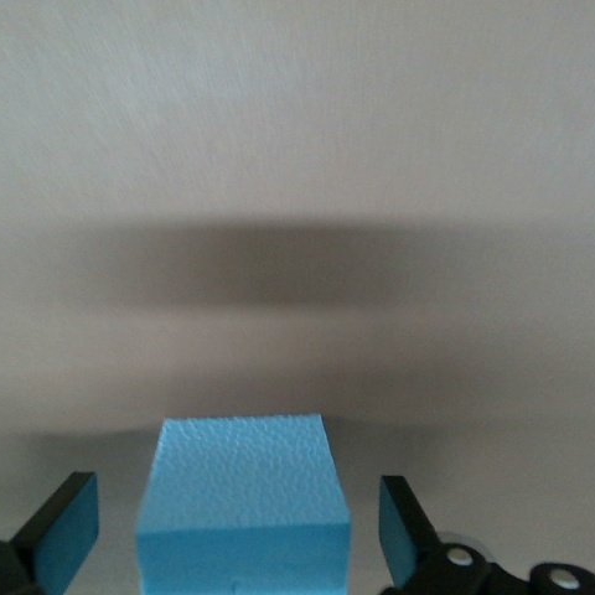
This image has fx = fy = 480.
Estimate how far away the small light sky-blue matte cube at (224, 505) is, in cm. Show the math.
Actual span ~ 5.6 cm
Opposite edges: (141, 505), (346, 505)
Span in pixels = 346 - 141 = 205 px
Depth = focal length * actual span / span in pixels = 480 * 5.6 / 205 = 13.1 cm
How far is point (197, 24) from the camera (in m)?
0.141
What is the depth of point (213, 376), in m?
0.173
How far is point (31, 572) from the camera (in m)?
0.110
